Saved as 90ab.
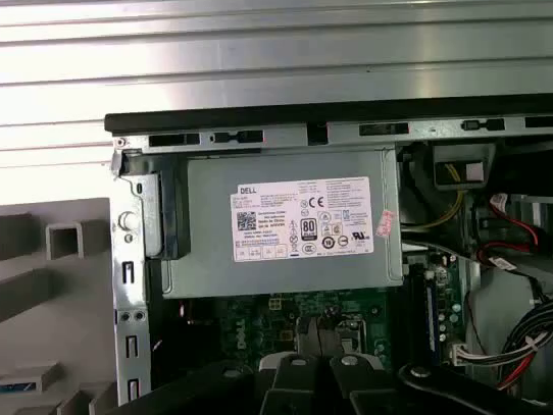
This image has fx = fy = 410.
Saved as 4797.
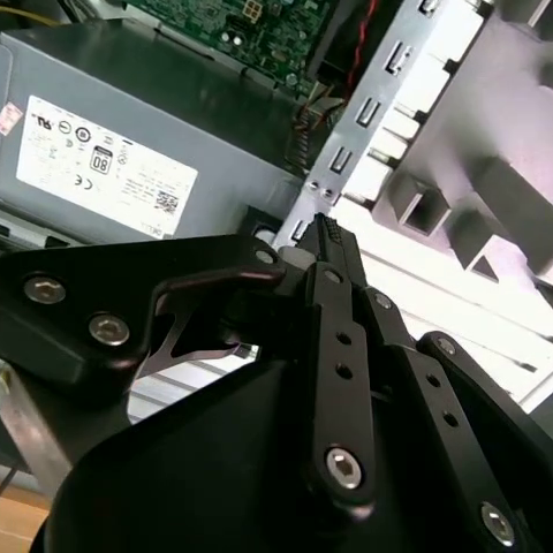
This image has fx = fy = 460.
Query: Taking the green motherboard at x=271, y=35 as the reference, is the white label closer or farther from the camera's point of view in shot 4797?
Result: Closer.
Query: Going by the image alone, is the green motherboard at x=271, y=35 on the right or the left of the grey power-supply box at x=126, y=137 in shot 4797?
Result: Right.
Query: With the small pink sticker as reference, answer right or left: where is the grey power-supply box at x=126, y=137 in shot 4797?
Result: Right.
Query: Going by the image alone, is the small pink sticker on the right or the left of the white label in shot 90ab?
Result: Right.
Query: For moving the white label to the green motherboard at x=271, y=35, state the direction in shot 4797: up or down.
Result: Up.
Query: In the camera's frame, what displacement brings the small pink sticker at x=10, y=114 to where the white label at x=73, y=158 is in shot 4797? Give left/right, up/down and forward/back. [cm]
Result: Right by 2.4 centimetres, down by 1.7 centimetres and forward by 0.9 centimetres.
